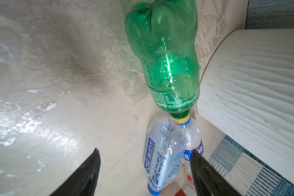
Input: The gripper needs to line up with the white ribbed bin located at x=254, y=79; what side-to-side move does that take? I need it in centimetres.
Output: right by 17.2
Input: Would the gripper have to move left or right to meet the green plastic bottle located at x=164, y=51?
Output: right
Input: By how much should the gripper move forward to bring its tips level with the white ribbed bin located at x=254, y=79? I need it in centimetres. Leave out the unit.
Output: 10.3
